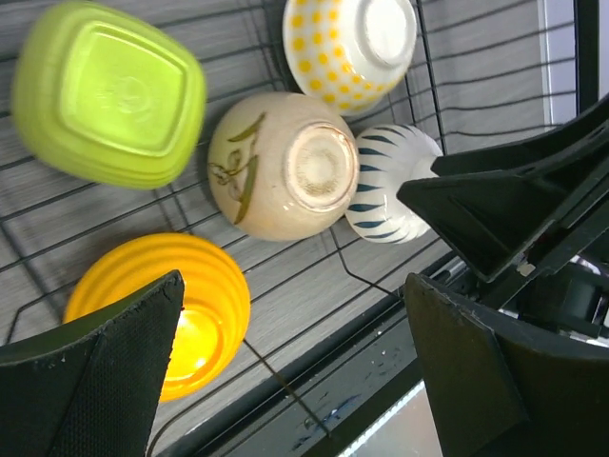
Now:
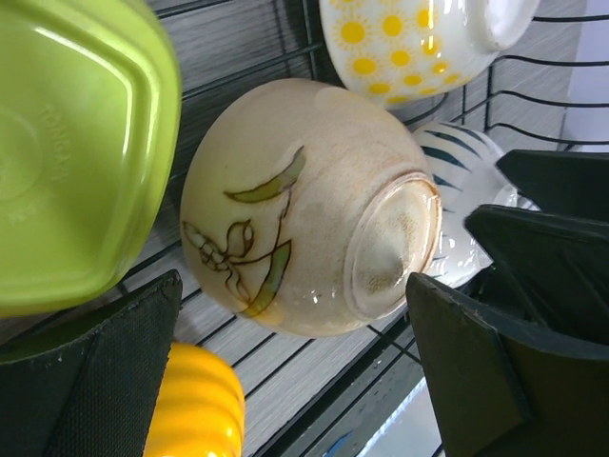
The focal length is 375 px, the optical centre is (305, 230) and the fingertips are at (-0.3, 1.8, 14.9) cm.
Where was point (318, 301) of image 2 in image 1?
[274, 190]
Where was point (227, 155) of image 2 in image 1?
[229, 122]
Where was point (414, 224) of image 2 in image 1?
[336, 158]
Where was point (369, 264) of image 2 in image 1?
[305, 174]
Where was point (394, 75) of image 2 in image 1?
[333, 87]
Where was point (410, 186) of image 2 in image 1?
[325, 131]
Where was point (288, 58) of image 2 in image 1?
[273, 81]
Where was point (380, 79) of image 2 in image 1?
[326, 91]
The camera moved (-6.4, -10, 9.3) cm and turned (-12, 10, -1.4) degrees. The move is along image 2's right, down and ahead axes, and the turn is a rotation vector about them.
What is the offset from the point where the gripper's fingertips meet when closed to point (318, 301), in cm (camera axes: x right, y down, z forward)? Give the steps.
Same point in image 1: (274, 190)
Lens distortion: small
With the camera's turn undone = (274, 190) rotated by (12, -10, 1.4) degrees = (205, 103)
Shift in y = 103 - 301 = -198 px
Pixels from centre = 103 - 230 = -127 px
Depth = (focal length * move down - pixels from centre * move ahead) / shift = (375 * (-10) - (-127) * 9.3) / (-198) = (-3750 - (-1181.1)) / (-198) = -2568.9 / (-198) = 13.0 cm
Right of the camera = (x - centre x) * depth / focal length = (318 - 305) * 13.0 / 375 = 0.5 cm
Down from the camera = (y - centre y) * depth / focal length = (301 - 230) * 13.0 / 375 = 2.5 cm
Offset = (right, down, depth) - fingertips = (0.5, 2.5, 13.0) - (-0.3, 1.8, 14.9) = (0.8, 0.7, -1.9) cm
Between the fingers? maybe
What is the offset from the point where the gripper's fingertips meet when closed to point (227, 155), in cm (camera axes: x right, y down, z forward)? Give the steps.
Same point in image 1: (229, 122)
Lens distortion: small
With the camera's turn undone = (229, 122) rotated by (12, -10, 1.4) degrees = (151, 18)
Shift in y = 18 - 155 = -137 px
Pixels from centre = 18 - 230 = -212 px
Depth = (focal length * move down - pixels from centre * move ahead) / shift = (375 * (-10) - (-212) * 9.3) / (-137) = (-3750 - (-1971.6)) / (-137) = -1778.4 / (-137) = 13.0 cm
Right of the camera = (x - centre x) * depth / focal length = (227 - 305) * 13.0 / 375 = -2.7 cm
Down from the camera = (y - centre y) * depth / focal length = (155 - 230) * 13.0 / 375 = -2.6 cm
Offset = (right, down, depth) - fingertips = (-2.7, -2.6, 13.0) - (-0.3, 1.8, 14.9) = (-2.4, -4.4, -1.9) cm
Between the fingers? no
